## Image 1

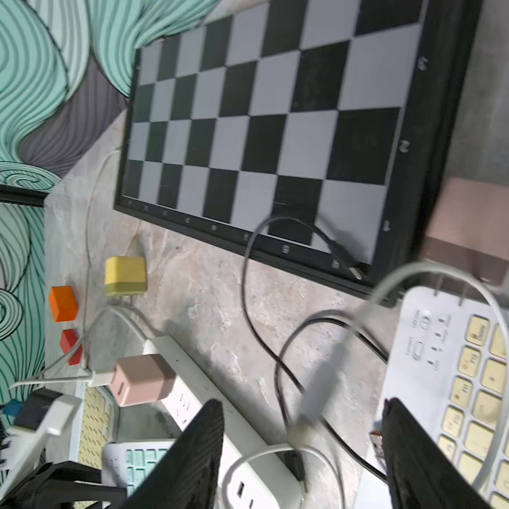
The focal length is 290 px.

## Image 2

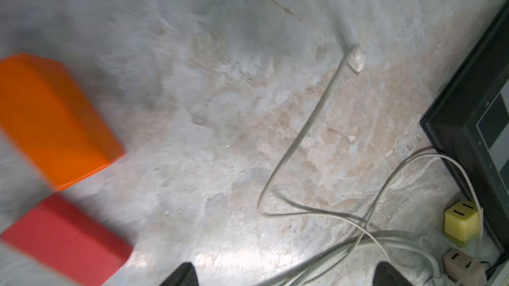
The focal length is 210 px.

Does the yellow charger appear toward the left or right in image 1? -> left
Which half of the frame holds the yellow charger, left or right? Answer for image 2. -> right
